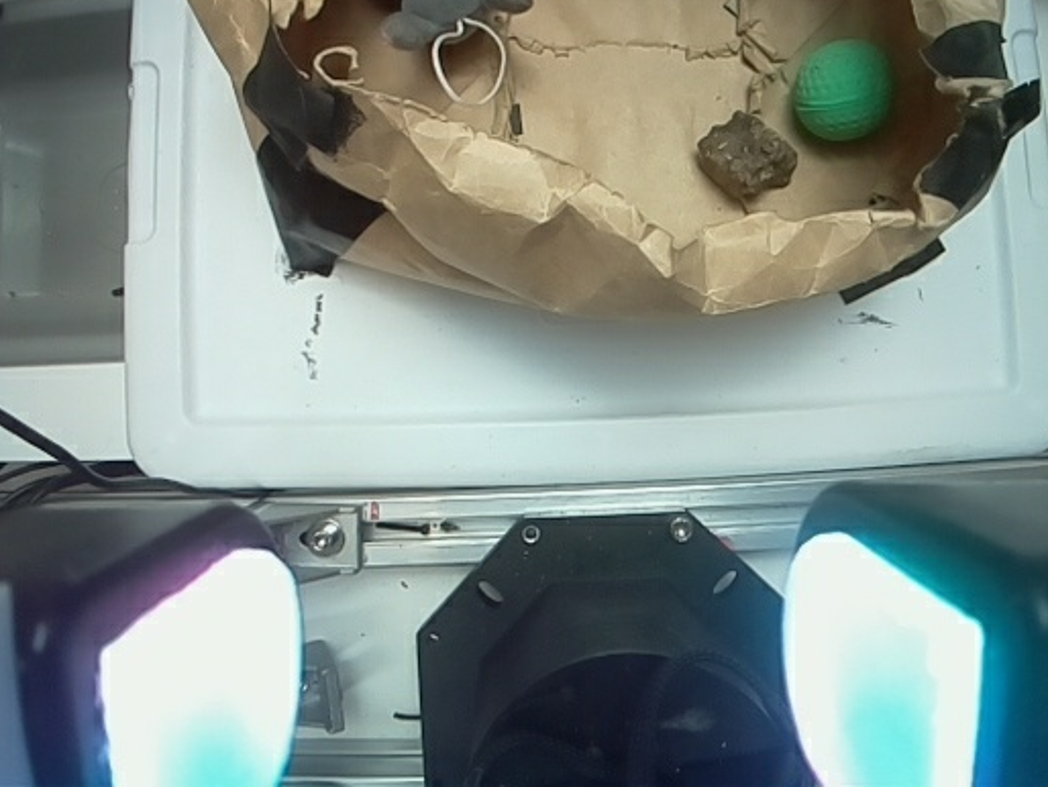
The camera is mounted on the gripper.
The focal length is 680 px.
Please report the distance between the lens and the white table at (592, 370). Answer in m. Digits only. 0.288
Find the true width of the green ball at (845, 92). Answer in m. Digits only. 0.039
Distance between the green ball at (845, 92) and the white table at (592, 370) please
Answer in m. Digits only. 0.153
